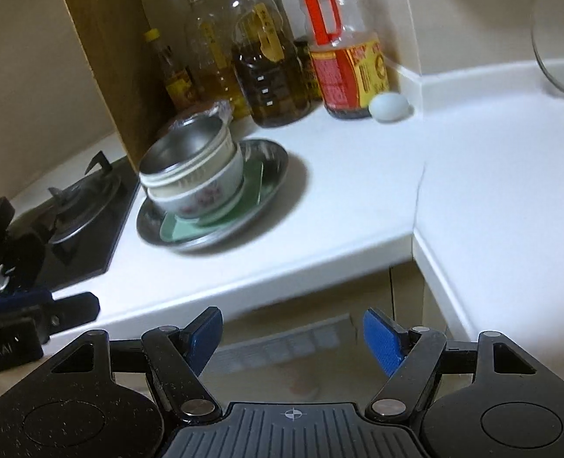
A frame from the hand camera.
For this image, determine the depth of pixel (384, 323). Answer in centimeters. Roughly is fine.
Roughly 11 cm from the viewpoint.
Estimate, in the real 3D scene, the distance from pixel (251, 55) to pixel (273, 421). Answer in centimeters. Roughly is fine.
About 53 cm apart.
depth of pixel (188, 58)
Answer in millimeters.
The camera is 623 mm from pixel (188, 58).
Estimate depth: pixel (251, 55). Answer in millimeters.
I'd say 477 mm.
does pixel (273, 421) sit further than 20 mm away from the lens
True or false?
True
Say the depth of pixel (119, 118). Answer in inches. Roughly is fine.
It's roughly 17 in from the lens.
